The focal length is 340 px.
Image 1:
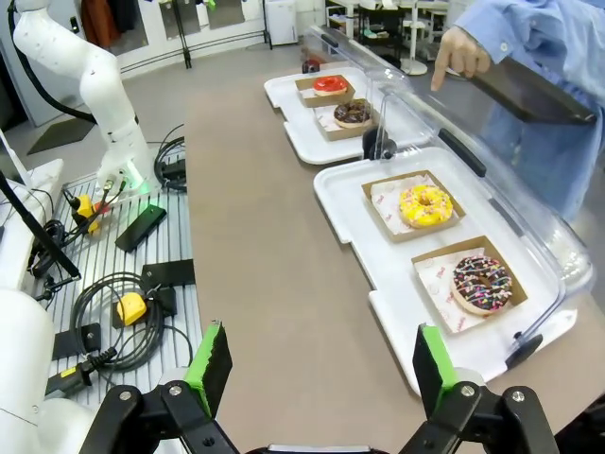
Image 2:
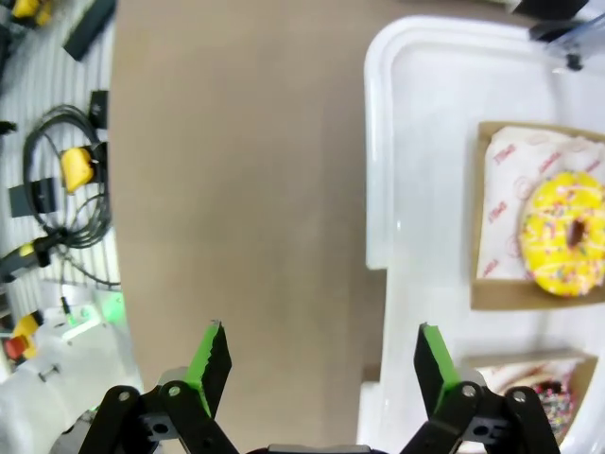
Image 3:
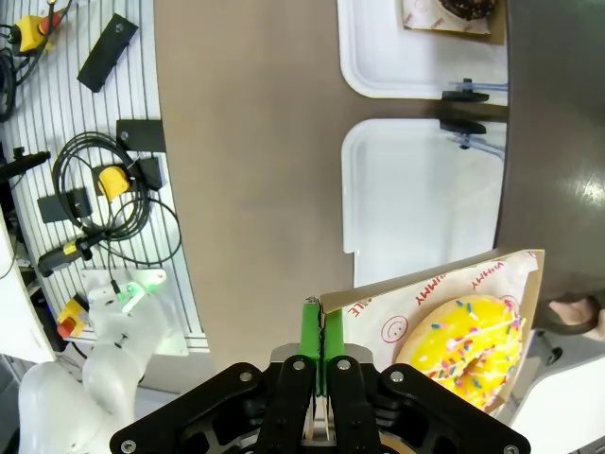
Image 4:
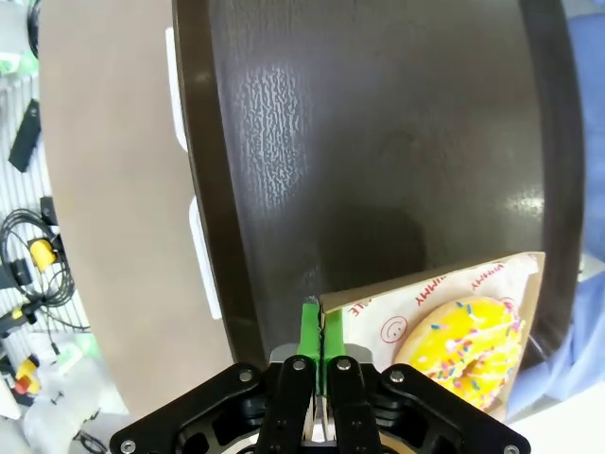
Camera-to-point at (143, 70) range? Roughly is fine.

0.39 m.

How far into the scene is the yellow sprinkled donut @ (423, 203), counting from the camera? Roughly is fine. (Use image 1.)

0.57 m.

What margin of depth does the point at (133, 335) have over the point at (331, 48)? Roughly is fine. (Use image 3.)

0.20 m.

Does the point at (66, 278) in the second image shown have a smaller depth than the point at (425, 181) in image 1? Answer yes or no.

Yes.

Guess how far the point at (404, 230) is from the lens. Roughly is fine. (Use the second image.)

0.25 m.

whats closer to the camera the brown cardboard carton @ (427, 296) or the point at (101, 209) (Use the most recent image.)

The brown cardboard carton @ (427, 296).

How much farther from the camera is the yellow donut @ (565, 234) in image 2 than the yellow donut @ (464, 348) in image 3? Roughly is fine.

0.04 m.

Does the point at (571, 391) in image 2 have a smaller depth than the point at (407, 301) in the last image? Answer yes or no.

No.

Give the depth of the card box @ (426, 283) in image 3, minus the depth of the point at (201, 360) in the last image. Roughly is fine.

-0.34 m.

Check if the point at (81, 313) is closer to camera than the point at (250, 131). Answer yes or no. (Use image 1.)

Yes.

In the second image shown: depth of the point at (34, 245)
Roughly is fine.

0.46 m.

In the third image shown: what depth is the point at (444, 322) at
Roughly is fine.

0.16 m.

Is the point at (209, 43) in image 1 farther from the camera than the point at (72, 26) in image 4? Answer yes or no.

Yes.

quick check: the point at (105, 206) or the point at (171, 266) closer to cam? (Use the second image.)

The point at (171, 266).

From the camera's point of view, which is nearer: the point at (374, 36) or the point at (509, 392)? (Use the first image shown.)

The point at (509, 392).

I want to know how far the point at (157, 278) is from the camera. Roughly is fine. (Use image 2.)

0.30 m.

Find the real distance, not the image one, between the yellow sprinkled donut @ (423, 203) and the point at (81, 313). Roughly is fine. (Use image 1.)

0.74 m.

